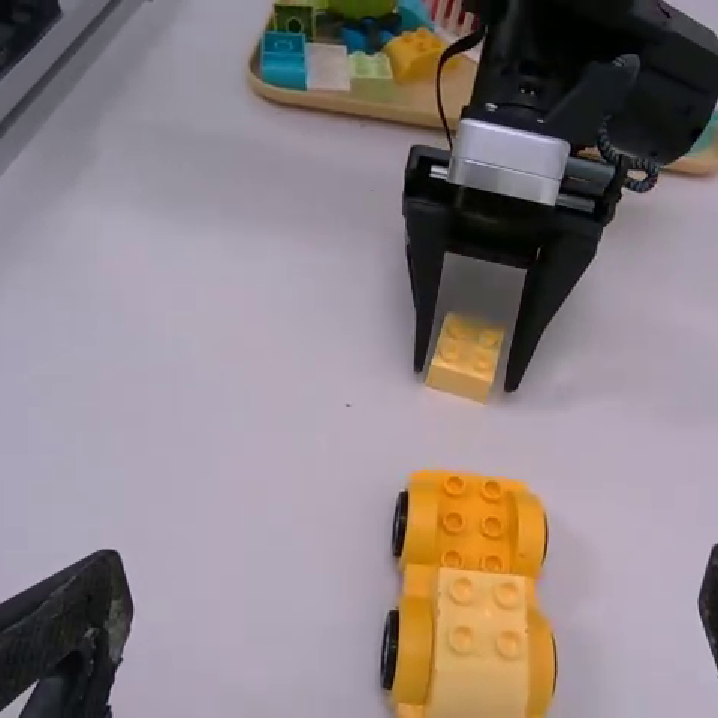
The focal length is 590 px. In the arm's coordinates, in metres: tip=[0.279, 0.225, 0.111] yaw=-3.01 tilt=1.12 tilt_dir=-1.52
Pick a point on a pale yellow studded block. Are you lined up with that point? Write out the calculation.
Pale yellow studded block: at (462, 370)
Spot straight below the gripper: (354, 710)
Gap right in the image ~ 0.044 m
Gap up in the image ~ 0.141 m
Image right, in the arm's axes = (cos(yaw), sin(yaw)) = (cos(-3.01), sin(-3.01)) = (-0.991, -0.131)
Image up, in the arm's axes = (-sin(yaw), cos(yaw)) = (0.131, -0.991)
Move = gap right * image right + gap up * image up = 0.044 * (-0.991, -0.131) + 0.141 * (0.131, -0.991) = (-0.025, -0.145) m
Goal = tip + move = (0.279, 0.225) + (-0.025, -0.145) = (0.254, 0.080) m
Length of the move = sqrt((-0.025)**2 + (-0.145)**2) = 0.147 m
Lined up (within 0.02 m)? 0.147 >= 0.02, so no
